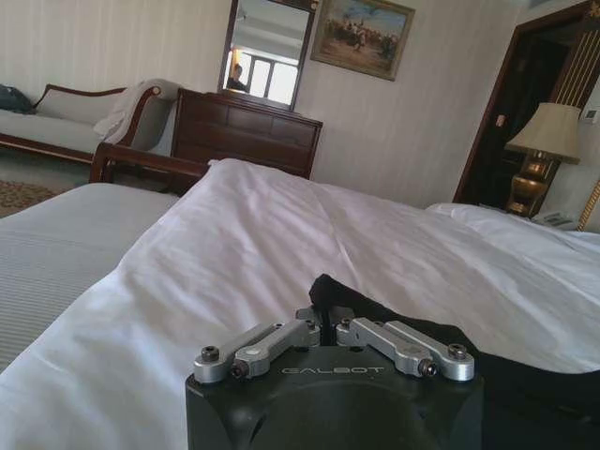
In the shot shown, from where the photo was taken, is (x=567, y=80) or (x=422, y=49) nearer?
(x=567, y=80)

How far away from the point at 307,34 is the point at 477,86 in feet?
5.537

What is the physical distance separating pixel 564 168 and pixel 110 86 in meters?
3.650

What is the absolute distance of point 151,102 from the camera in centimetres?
267.1

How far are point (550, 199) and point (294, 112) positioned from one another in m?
2.078

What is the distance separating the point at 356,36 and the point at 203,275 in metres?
3.332

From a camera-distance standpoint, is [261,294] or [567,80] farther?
[567,80]

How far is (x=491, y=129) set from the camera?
3480 millimetres

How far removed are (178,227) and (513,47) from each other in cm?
373.4

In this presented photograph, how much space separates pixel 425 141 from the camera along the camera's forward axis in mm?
3616

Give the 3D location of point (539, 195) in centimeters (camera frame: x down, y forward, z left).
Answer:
(-22.8, 242.7, -157.3)

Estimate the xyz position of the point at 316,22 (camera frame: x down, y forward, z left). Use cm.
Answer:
(-181.0, 321.3, -12.8)

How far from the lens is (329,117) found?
3.476m

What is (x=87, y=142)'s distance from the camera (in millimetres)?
2723

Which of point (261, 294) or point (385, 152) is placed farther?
point (385, 152)

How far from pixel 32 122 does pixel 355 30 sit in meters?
2.699

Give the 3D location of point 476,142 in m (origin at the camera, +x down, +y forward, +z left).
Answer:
(-0.852, 3.566, -1.696)

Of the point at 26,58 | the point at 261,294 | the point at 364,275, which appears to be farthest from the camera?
the point at 26,58

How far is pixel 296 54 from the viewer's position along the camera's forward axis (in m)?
3.249

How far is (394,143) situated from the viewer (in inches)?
141.62

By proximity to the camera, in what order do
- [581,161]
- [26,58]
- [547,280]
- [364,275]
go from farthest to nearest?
[26,58] > [581,161] > [547,280] > [364,275]

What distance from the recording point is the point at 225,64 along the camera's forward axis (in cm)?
319.3

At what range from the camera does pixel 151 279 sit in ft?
1.620
